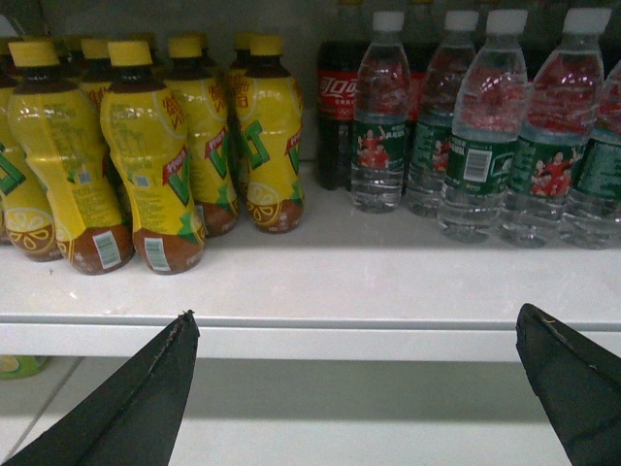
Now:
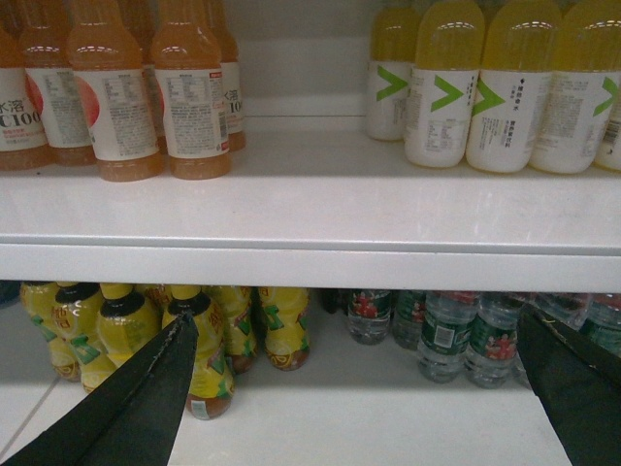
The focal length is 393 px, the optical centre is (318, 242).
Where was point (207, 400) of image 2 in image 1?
[165, 238]
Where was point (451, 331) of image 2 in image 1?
[487, 154]
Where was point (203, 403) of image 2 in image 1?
[160, 242]
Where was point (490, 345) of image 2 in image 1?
[538, 174]
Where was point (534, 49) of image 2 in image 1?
out of view
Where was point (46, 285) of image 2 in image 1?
out of view
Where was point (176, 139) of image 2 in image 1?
out of view
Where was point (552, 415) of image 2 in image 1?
on the gripper
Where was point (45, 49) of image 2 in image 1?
out of view
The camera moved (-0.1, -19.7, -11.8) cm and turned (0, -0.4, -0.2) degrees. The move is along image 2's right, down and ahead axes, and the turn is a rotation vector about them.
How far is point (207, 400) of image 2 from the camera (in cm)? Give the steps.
In image 1: (165, 238)
Lens distortion: small
Corrected for the turn = (165, 238) rotated by (0, 0.4, 0.2) degrees = (168, 237)
Parallax in y = 237 − 400 = -163 px
Pixels from centre = 237 − 242 = -5 px
Depth = (focal length × move down − pixels from centre × move ahead) / parallax = (393 × (-19.7) − (-5) × (-11.8)) / (-163) = (-7742.1 − 59) / (-163) = -7801.1 / (-163) = 47.9 cm
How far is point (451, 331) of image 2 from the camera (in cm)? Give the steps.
In image 1: (487, 154)
Lens distortion: small
Corrected for the turn = (487, 154) rotated by (0, 0.4, 0.2) degrees = (491, 154)
Parallax in y = 154 − 331 = -177 px
Pixels from centre = 154 − 242 = -88 px
Depth = (focal length × move down − pixels from centre × move ahead) / parallax = (393 × (-19.7) − (-88) × (-11.8)) / (-177) = (-7742.1 − 1038.4) / (-177) = -8780.5 / (-177) = 49.6 cm
